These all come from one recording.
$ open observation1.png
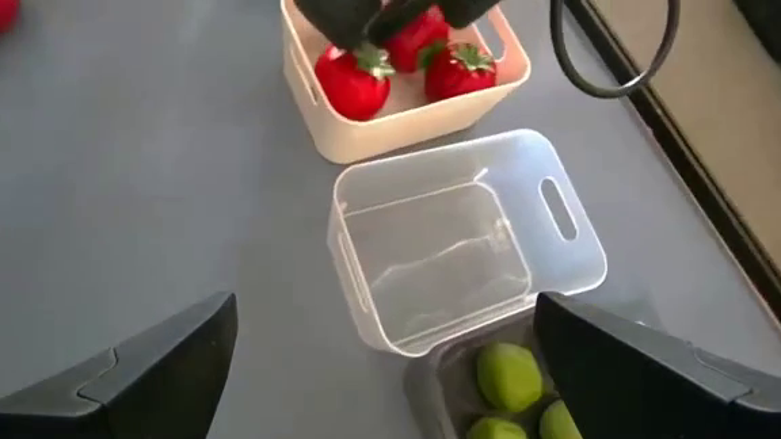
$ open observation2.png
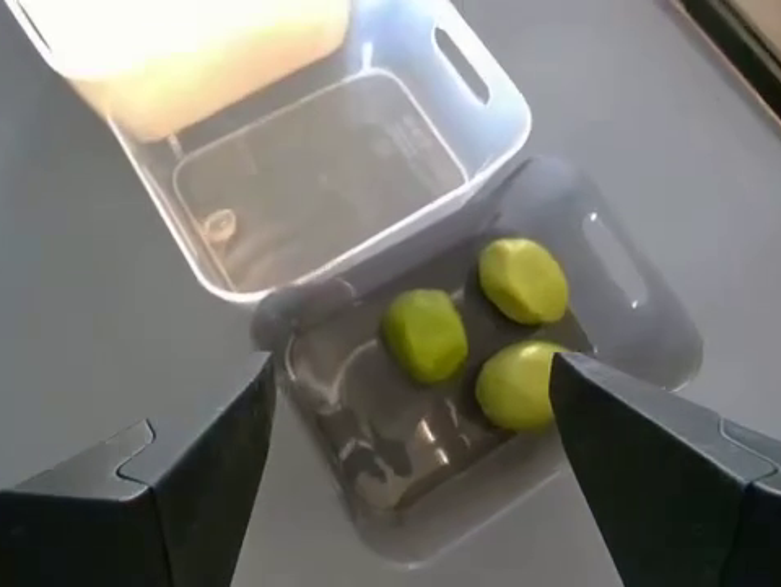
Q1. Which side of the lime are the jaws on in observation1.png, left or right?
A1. left

